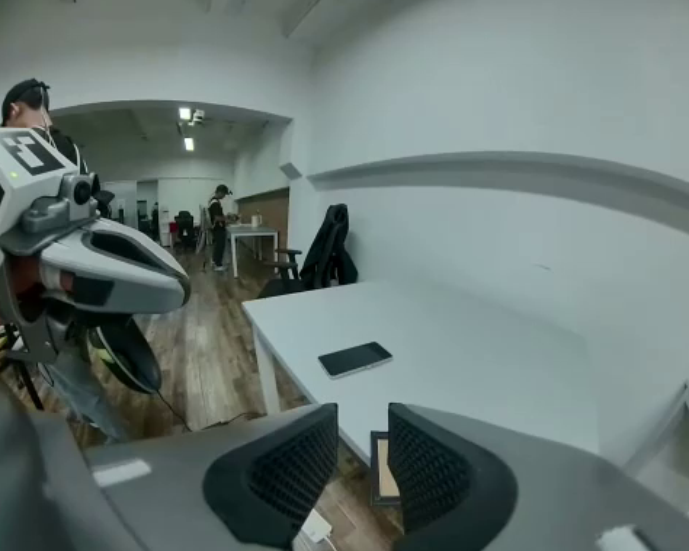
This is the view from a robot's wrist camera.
[request] Looking at this photo, is point (510, 383) farther from the camera than point (211, 153)?
A. Yes B. No
[reply] B.
[request] From this vantage point, how far off is point (305, 186)?
A. 103.6 inches B. 193.9 inches
[reply] A.
[request] Depth to point (388, 365), please.
A. 18.9 inches B. 37.5 inches
[reply] A.
[request] Looking at this photo, what's the depth of point (569, 294)?
A. 28.1 inches B. 16.0 inches
[reply] A.
[request] From the viewpoint of this shot, is point (460, 223) under 90 inches away?
A. No B. Yes
[reply] B.
[request] Along the viewing direction, how far away is point (554, 429)?
A. 9.8 inches B. 4.7 inches
[reply] A.
